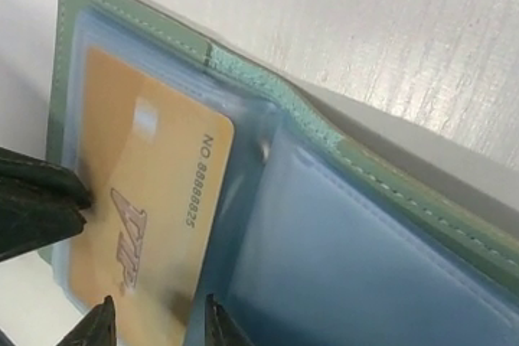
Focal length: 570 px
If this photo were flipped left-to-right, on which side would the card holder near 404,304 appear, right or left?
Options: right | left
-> left
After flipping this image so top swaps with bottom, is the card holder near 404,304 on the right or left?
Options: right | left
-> right
